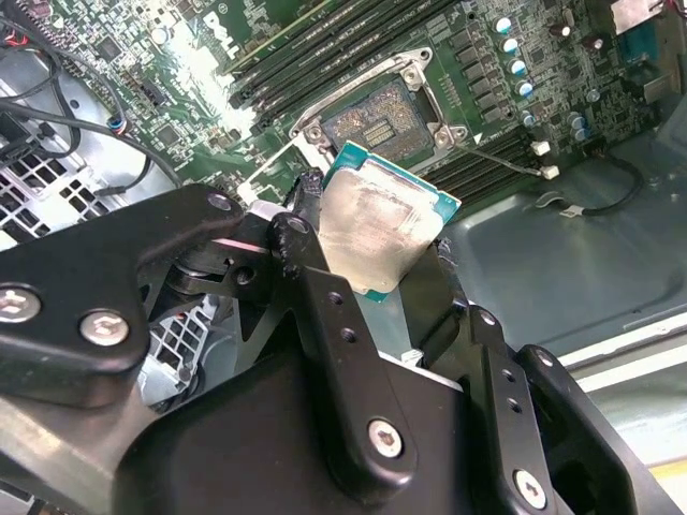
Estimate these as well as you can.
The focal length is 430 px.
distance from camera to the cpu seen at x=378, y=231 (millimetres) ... 144
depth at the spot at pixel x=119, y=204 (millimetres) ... 326
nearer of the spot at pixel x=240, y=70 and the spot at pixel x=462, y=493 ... spot at pixel x=462, y=493
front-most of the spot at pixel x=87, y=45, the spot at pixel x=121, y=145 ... spot at pixel x=87, y=45
